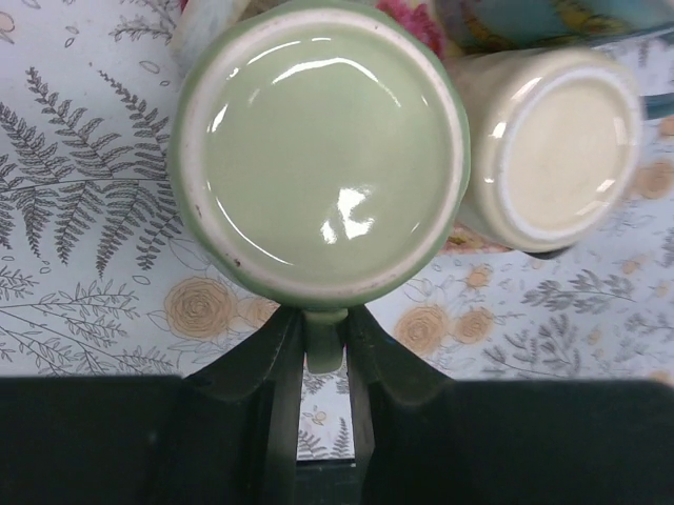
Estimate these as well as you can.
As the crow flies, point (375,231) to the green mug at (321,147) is 2.6 cm.
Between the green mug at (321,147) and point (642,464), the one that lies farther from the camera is the green mug at (321,147).
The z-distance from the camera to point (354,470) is 7.5 cm.
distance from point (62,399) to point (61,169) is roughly 20.5 cm
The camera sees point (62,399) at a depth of 3.3 cm.
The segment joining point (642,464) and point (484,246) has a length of 24.8 cm.
